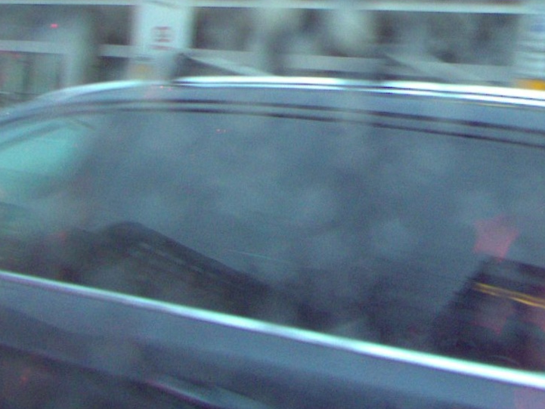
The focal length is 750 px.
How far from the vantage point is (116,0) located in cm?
1448

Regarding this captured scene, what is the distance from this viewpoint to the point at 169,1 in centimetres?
1485

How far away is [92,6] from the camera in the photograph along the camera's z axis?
14510 millimetres

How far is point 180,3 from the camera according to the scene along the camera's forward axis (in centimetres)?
1501

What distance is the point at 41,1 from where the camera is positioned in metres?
14.2
